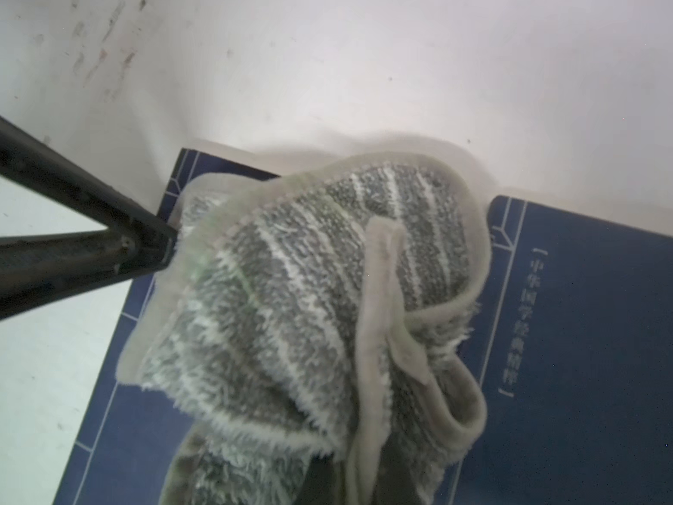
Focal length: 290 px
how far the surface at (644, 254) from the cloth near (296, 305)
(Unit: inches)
The distance is about 4.9 inches.
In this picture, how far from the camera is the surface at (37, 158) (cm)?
I'd say 8.8 centimeters.
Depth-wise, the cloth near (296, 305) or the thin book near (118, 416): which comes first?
Should be the cloth.
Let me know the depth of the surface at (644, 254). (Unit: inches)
3.9 inches, roughly.
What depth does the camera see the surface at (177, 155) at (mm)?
Close to 132 millimeters.
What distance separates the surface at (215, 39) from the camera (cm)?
Looks like 13.6 centimeters.
